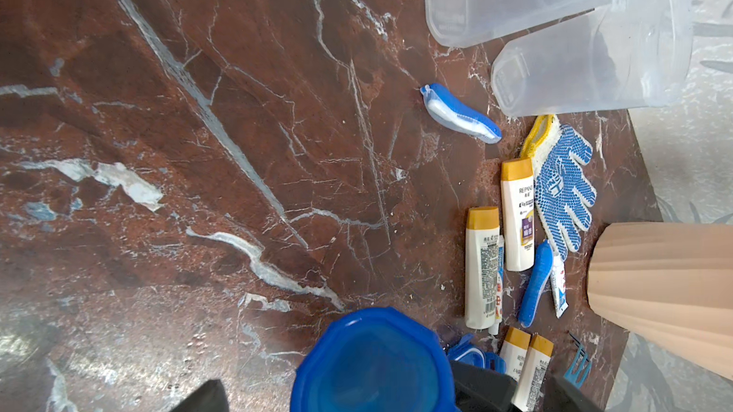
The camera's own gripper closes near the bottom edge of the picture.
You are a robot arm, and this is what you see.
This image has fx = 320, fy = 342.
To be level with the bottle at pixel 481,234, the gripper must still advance twenty-one centimetres.
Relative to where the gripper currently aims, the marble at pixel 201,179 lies eleven centimetres to the left and two centimetres up.
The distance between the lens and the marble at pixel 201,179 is nineteen centimetres.
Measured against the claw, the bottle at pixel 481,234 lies right.
